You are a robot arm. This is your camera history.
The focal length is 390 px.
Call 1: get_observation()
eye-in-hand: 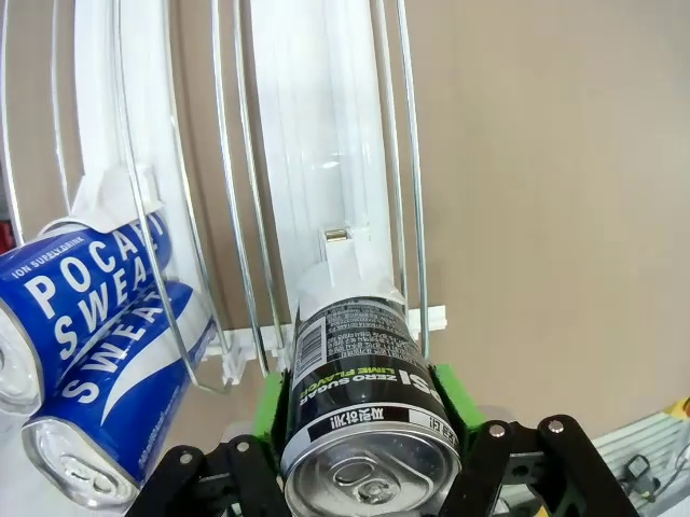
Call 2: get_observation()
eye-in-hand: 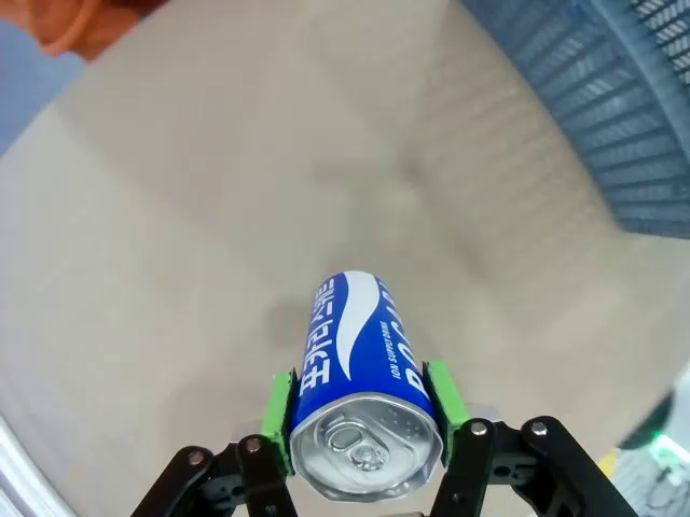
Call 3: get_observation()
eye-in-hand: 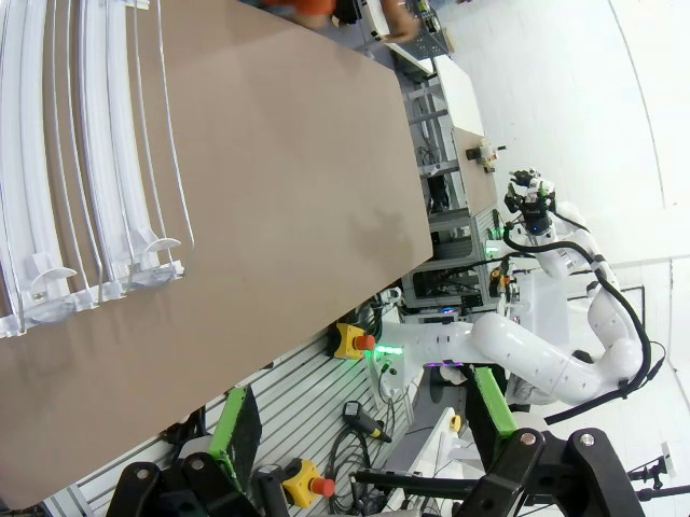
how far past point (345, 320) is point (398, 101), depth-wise 6.0in
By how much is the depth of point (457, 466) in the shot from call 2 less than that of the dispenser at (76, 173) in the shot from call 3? 8.9in
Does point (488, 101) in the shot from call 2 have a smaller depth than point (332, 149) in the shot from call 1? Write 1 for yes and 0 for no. 0
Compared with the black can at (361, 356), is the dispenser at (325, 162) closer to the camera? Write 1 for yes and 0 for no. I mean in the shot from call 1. 0
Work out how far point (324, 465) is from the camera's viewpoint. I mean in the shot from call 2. 4.7in
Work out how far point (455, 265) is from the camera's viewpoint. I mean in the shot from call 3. 108.9in
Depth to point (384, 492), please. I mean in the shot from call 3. 37.8in
